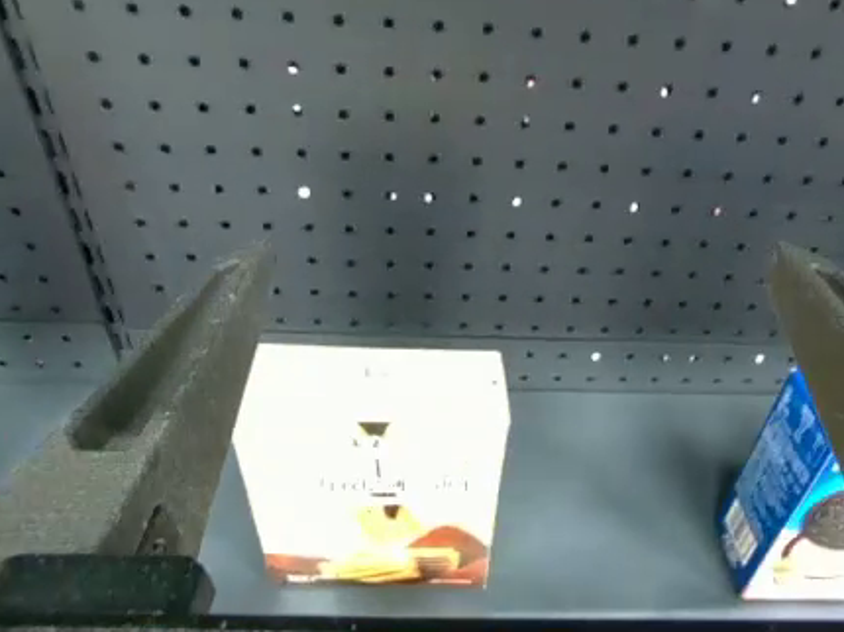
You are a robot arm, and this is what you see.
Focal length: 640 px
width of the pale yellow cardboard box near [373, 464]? Around 118 mm, I'd say.
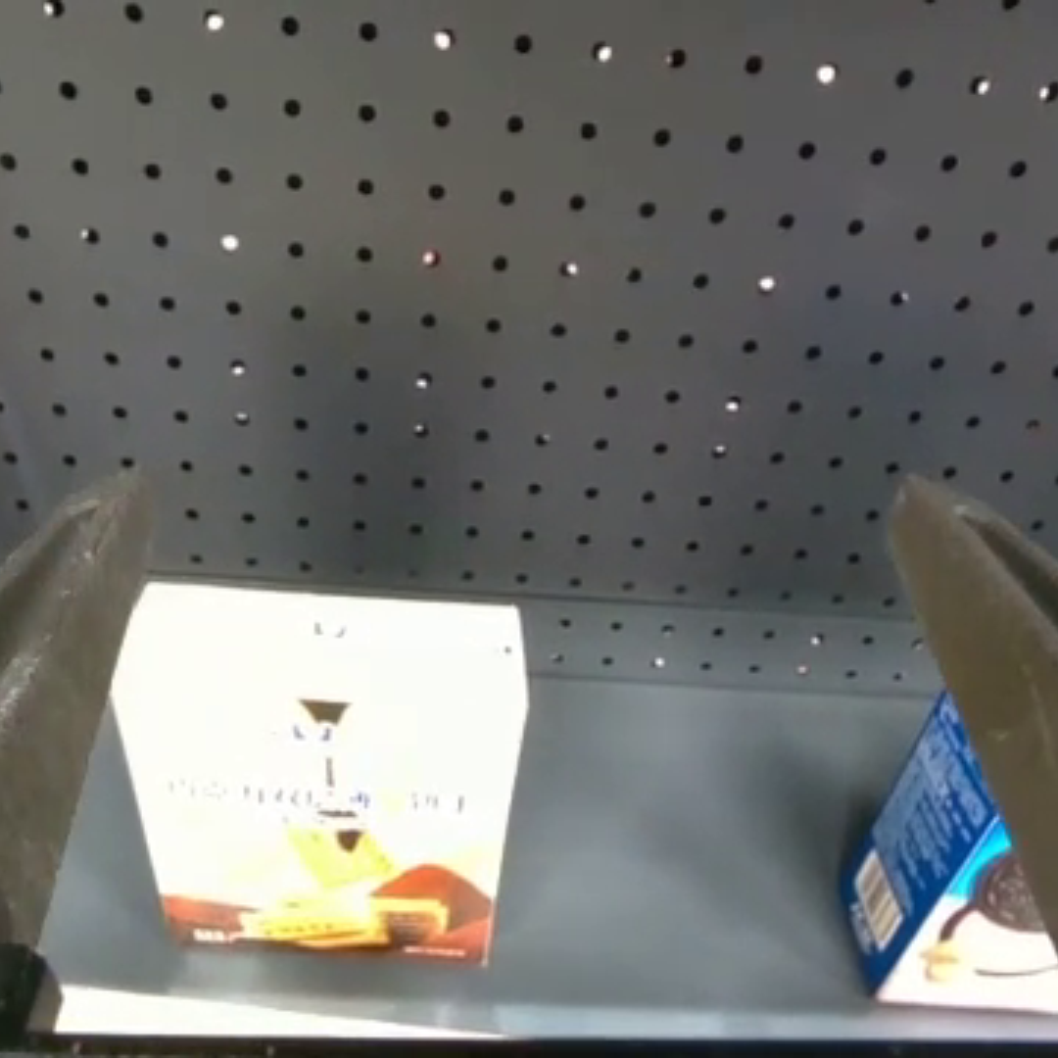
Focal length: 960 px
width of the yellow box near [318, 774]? Around 118 mm, I'd say.
